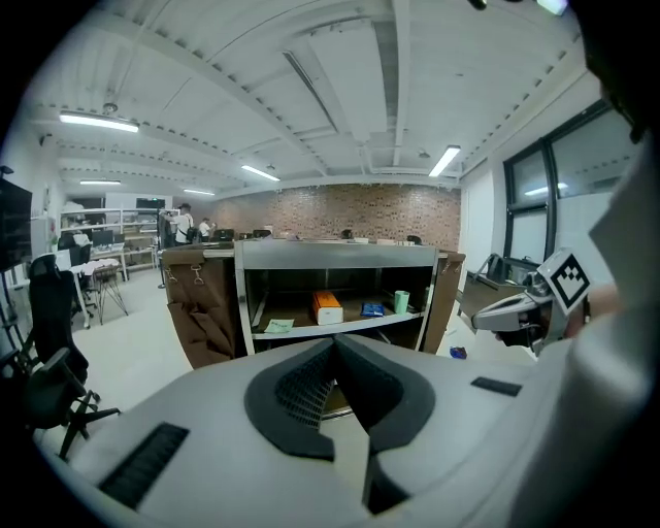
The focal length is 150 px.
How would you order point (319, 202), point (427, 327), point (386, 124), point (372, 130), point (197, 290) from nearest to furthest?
point (197, 290) < point (427, 327) < point (386, 124) < point (372, 130) < point (319, 202)

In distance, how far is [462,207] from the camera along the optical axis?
2.971m

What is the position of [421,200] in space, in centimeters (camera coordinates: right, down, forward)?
(216.8, -150.0, 333.3)

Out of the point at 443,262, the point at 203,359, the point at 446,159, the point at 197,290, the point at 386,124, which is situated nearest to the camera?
the point at 197,290

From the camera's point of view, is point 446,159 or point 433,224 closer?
point 446,159

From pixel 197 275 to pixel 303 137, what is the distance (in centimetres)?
306.9

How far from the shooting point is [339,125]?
1.699 meters

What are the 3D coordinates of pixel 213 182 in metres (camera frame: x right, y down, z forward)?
(-3.486, -2.378, 3.650)

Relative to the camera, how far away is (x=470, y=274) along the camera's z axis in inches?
71.84

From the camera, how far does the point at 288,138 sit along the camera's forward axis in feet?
7.107

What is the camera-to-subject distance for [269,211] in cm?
433.3

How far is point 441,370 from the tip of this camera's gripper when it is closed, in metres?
0.070

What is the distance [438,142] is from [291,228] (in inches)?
154.23

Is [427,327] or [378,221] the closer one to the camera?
[427,327]

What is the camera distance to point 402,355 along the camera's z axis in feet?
0.242

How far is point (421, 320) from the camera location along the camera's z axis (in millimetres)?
650

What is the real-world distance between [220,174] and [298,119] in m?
3.205

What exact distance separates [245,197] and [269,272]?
4.874 m

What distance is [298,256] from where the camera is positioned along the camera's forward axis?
0.439m

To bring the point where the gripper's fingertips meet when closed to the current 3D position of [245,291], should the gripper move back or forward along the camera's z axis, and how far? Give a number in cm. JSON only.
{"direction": "forward", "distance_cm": 31.0}

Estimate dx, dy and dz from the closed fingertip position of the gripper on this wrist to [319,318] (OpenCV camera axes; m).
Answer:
(-0.054, 0.150, 0.433)

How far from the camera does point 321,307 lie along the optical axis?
0.542 metres

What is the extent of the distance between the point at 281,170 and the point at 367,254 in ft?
14.153

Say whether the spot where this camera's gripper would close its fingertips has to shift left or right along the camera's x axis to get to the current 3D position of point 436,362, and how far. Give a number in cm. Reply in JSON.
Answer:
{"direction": "right", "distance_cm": 4.4}

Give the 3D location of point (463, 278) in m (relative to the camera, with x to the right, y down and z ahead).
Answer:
(2.903, 0.371, 2.825)

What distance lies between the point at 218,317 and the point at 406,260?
2.224 ft

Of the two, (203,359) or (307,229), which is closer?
(203,359)
